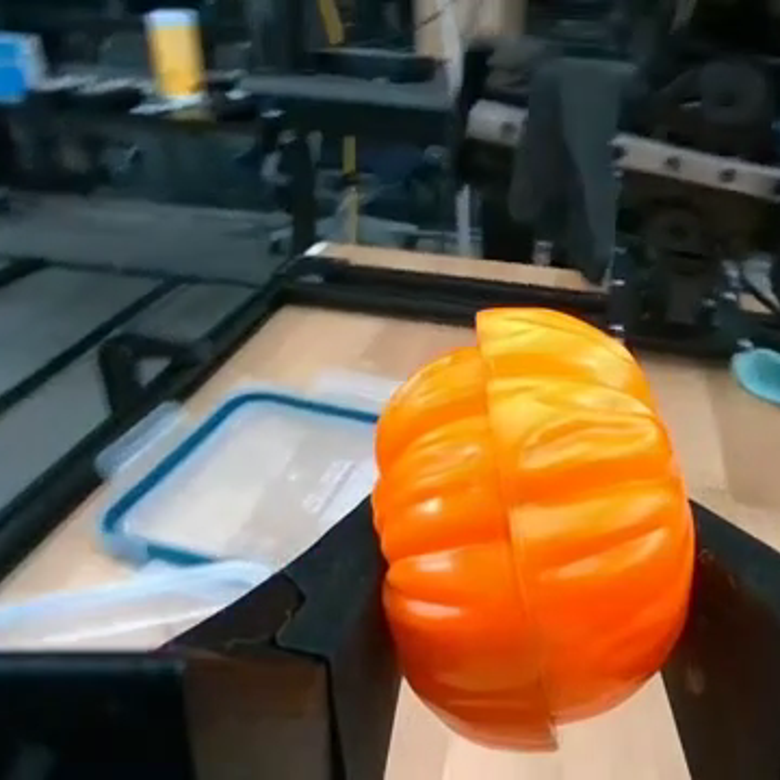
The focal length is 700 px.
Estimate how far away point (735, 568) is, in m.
0.076
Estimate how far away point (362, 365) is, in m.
0.565
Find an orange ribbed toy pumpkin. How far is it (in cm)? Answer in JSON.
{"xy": [529, 497], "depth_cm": 7.6}
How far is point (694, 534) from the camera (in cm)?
8.4
